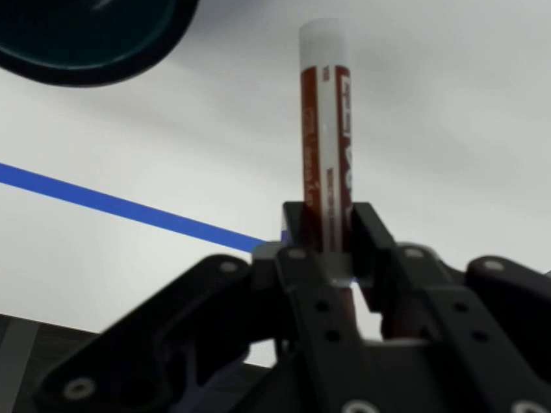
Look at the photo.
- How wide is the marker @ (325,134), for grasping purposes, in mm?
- That'd be about 17mm.
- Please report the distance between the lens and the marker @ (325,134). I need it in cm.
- It's about 16.5cm away.
